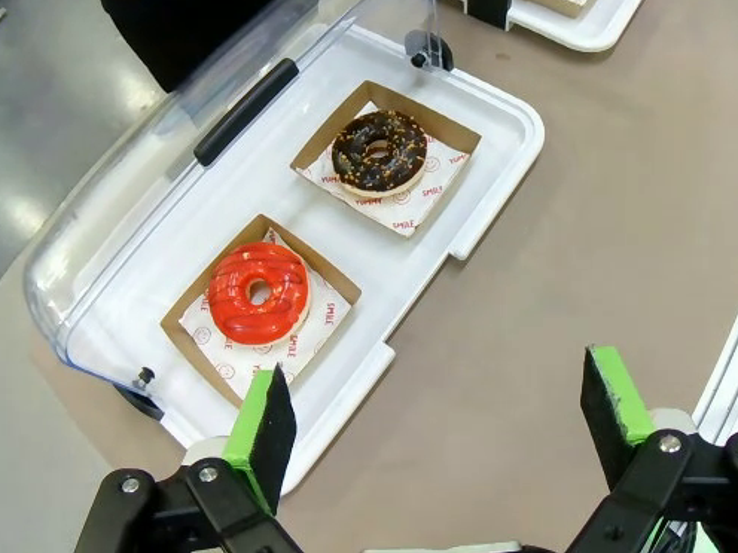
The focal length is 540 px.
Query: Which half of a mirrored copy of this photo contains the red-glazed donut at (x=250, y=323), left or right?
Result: Right.
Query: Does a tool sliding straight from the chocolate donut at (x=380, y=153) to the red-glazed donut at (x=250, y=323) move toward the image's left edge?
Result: Yes.
